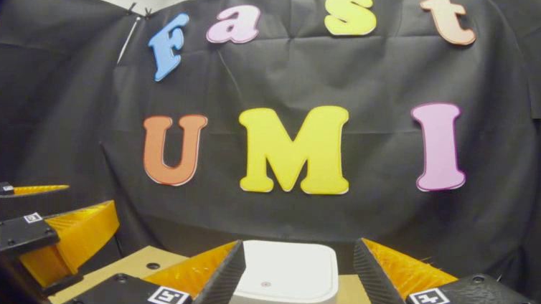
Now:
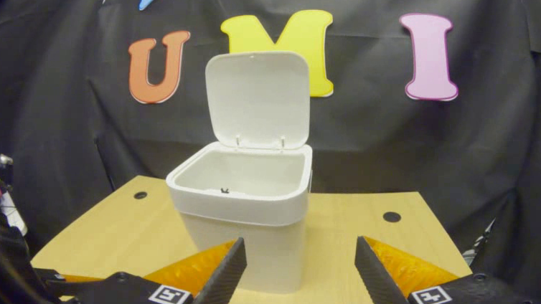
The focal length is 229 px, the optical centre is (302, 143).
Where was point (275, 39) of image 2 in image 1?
[293, 137]
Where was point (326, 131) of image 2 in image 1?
[342, 226]
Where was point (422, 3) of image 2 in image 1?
[432, 88]
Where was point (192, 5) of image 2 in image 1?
[210, 86]
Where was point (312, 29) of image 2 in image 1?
[329, 128]
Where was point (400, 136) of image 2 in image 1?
[412, 224]
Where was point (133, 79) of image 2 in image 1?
[148, 156]
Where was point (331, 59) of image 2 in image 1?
[346, 158]
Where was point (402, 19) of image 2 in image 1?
[414, 112]
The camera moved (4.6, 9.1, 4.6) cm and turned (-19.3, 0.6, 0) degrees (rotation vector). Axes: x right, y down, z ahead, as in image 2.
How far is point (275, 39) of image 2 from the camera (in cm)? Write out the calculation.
Same point in image 1: (293, 137)
Lens distortion: too large to triangulate
Depth ~ 61.6 cm
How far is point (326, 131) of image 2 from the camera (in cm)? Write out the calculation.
Same point in image 1: (342, 226)
Lens distortion: too large to triangulate
Depth ~ 66.3 cm
